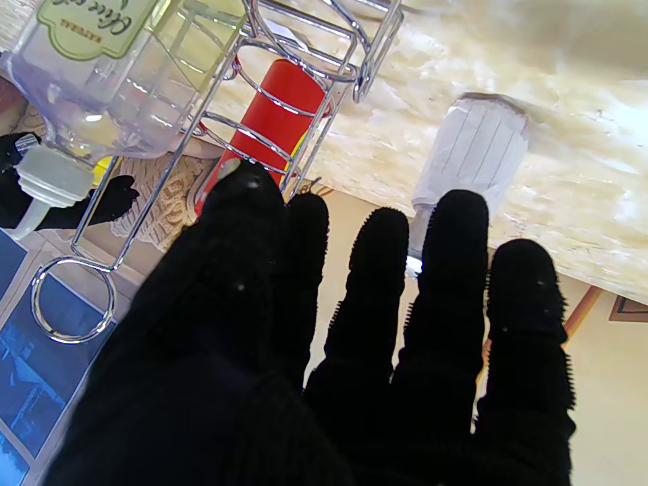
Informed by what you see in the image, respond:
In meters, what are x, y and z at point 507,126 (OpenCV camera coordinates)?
(0.086, -0.055, 0.175)

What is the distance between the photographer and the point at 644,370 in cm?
35.9

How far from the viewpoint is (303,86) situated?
228mm

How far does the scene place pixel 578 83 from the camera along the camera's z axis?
0.148 m

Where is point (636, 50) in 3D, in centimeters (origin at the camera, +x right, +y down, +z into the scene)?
(10.4, -6.4, 12.4)

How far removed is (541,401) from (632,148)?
134 mm

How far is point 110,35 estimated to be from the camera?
11.3 centimetres

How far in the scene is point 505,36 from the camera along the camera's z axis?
5.66 inches

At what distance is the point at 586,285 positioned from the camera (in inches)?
15.66

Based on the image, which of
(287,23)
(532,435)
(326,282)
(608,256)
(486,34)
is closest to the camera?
(532,435)

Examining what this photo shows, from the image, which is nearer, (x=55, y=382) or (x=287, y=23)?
(x=287, y=23)

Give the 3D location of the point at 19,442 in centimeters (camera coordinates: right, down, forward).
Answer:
(-44.6, 29.2, 52.0)

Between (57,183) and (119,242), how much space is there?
52.4cm

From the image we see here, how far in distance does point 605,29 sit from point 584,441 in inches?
15.36

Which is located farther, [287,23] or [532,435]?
[287,23]

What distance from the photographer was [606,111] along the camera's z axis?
154mm

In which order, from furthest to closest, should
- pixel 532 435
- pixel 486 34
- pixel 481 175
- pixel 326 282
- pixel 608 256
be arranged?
pixel 326 282 > pixel 608 256 > pixel 481 175 > pixel 486 34 > pixel 532 435

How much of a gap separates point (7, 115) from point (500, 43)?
41.06 inches

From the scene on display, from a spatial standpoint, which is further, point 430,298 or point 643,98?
point 643,98

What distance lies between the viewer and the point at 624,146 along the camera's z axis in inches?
6.63

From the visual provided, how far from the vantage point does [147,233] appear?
0.585 meters

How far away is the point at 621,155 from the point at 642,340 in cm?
29.7

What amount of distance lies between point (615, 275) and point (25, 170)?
402 millimetres
